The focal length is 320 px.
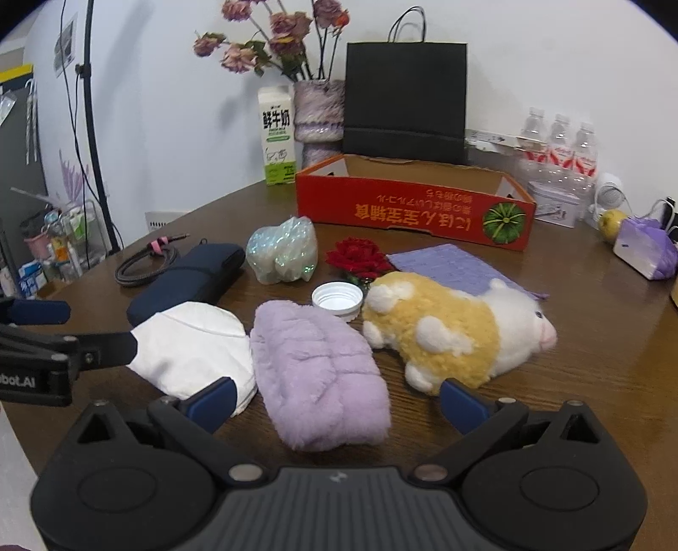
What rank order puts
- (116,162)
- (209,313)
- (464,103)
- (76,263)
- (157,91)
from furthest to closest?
1. (76,263)
2. (116,162)
3. (157,91)
4. (464,103)
5. (209,313)

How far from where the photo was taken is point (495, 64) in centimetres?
47.2

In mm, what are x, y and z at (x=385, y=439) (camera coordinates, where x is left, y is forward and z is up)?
(-25, 163, -74)

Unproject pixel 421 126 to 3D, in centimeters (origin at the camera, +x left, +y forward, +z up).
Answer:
(-16.1, 53.4, 35.4)

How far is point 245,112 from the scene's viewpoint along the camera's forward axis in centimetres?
77.1

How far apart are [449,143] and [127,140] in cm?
130.5

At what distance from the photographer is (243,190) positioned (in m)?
0.652

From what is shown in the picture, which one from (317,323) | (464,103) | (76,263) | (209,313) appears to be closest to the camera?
(317,323)

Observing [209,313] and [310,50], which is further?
[310,50]

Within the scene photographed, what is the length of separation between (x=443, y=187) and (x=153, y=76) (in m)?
1.179

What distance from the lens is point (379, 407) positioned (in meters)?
0.144

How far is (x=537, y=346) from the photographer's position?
18.0cm

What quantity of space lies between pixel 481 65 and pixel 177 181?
3.495 feet

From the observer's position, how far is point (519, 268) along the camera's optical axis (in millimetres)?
335

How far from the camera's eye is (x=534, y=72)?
0.439m

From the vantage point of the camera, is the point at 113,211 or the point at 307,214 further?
the point at 113,211

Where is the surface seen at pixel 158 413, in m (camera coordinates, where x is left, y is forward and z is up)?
(0.051, 0.075, -0.030)

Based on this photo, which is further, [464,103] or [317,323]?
[464,103]

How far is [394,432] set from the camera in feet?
0.548

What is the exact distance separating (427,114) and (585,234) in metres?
0.389

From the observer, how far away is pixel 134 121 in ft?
3.071

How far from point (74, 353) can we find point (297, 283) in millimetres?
219

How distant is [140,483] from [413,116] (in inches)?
25.99
